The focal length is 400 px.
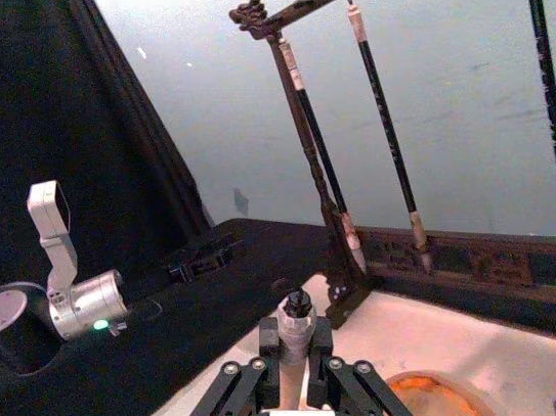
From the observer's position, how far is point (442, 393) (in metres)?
0.32

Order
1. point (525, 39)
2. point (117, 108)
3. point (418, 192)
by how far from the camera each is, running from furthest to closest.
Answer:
point (117, 108) → point (418, 192) → point (525, 39)

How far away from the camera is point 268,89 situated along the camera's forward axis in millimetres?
692

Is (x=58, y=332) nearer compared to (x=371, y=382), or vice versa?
(x=371, y=382)

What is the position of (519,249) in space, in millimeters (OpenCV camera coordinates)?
(194, 34, 324)

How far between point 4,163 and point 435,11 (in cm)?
88.5

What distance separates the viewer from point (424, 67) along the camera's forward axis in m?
0.47

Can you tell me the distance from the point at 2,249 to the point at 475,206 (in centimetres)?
92.0

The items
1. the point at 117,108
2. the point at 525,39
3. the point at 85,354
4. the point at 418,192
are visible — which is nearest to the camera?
the point at 525,39

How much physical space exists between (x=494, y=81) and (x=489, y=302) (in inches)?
9.14

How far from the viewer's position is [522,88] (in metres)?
0.41

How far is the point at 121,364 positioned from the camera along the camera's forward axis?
0.59 m

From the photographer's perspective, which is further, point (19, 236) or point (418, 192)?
point (19, 236)

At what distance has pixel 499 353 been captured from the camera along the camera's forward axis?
359 millimetres

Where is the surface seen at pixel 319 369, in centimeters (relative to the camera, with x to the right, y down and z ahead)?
(1.5, 5.6, 14.0)

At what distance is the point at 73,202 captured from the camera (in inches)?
37.28

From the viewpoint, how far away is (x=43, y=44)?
0.91 metres

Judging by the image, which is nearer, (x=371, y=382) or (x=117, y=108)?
(x=371, y=382)

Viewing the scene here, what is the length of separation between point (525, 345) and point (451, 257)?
96 millimetres

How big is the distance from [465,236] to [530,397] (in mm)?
132

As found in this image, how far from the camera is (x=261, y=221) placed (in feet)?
3.05

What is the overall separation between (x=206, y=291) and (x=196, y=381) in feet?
0.75

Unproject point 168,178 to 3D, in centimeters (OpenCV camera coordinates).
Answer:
(-29.2, -7.9, 107.2)
